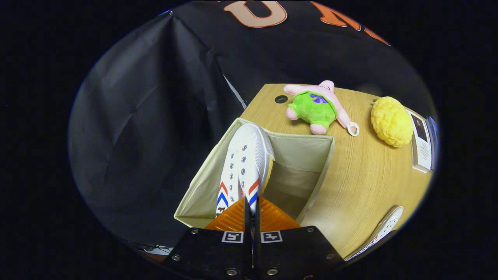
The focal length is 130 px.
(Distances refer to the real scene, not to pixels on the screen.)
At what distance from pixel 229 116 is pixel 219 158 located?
73.8cm

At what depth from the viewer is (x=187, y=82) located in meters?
0.583

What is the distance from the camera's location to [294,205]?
10.67 inches

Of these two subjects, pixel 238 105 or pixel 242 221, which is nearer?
pixel 242 221

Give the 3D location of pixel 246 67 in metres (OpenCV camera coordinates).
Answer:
(-0.032, -0.559, 0.658)

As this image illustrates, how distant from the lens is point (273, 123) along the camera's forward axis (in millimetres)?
453

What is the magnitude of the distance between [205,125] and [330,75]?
2.621 ft

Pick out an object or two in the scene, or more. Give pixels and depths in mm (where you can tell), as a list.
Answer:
- yellow bumpy plush (391, 121)
- white card (422, 145)
- white canvas shoe (245, 163)
- open beige fabric storage box (311, 155): 231 mm
- wooden table (362, 182)

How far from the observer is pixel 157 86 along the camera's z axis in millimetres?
457

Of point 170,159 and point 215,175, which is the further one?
point 170,159

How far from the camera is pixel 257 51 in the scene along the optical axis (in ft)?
1.704

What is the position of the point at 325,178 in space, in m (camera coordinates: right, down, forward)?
(0.189, 0.098, 0.276)

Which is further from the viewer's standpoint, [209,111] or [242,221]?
[209,111]

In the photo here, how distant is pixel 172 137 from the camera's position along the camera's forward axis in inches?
23.96

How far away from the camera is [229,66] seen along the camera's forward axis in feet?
2.254

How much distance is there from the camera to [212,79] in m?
0.680

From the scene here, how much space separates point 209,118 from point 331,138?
0.763 metres

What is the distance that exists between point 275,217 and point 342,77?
68.9cm
